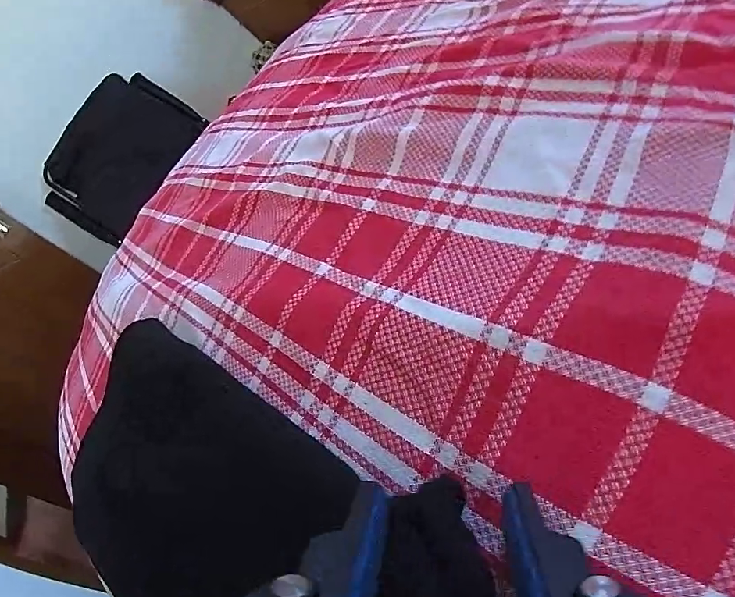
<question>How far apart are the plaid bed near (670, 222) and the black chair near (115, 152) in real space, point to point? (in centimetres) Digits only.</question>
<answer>195.1</answer>
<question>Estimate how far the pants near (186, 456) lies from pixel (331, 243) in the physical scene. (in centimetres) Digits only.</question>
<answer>12.2</answer>
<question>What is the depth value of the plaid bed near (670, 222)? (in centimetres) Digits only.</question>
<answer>12.7</answer>
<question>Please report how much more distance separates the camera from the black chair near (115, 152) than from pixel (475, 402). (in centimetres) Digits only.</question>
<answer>150.1</answer>
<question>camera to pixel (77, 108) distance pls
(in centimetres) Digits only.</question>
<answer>162.7</answer>
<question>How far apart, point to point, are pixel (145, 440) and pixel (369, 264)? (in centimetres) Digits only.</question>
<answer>14.9</answer>
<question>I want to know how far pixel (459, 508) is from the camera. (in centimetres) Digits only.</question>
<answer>12.3</answer>
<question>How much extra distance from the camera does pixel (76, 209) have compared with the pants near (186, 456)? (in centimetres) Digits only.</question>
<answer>145.8</answer>
